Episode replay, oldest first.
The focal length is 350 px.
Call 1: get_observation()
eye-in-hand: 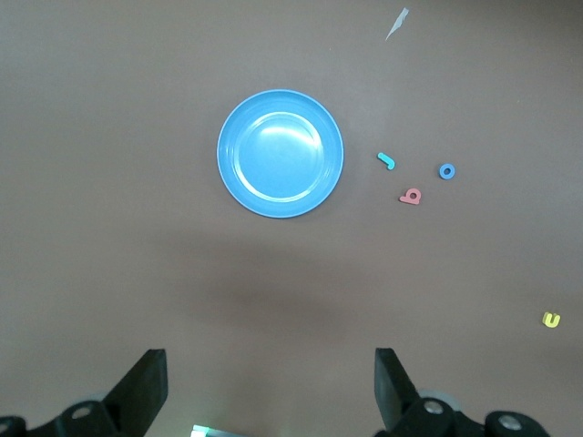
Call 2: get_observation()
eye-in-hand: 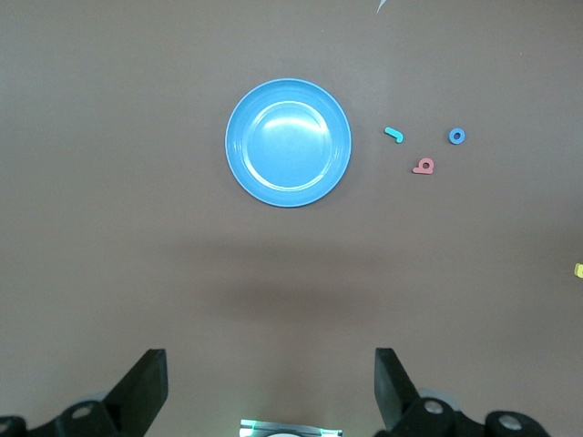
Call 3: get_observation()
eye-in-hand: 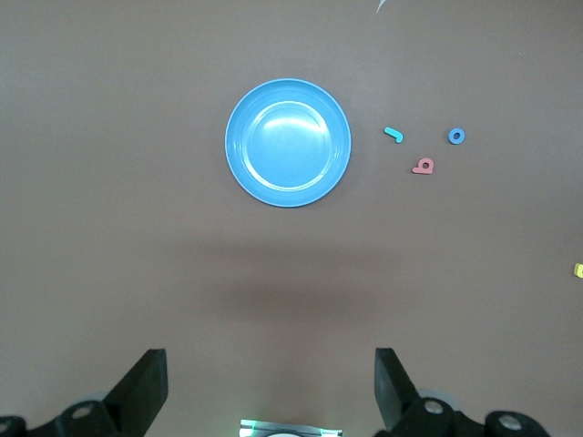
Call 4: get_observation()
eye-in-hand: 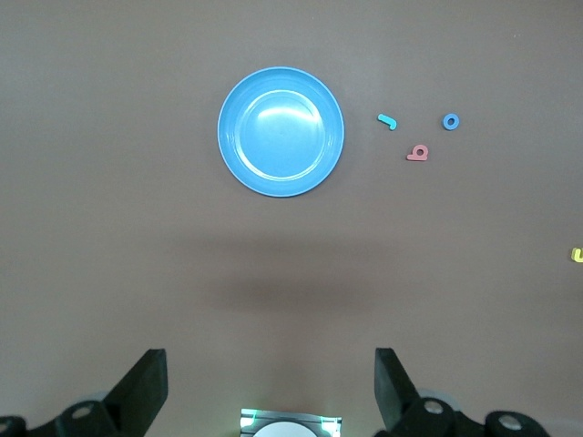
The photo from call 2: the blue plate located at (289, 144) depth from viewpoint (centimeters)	57.0
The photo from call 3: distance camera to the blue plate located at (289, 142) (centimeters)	56.9
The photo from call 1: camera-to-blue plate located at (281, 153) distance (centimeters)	56.7
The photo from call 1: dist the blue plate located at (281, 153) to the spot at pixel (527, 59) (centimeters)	41.5
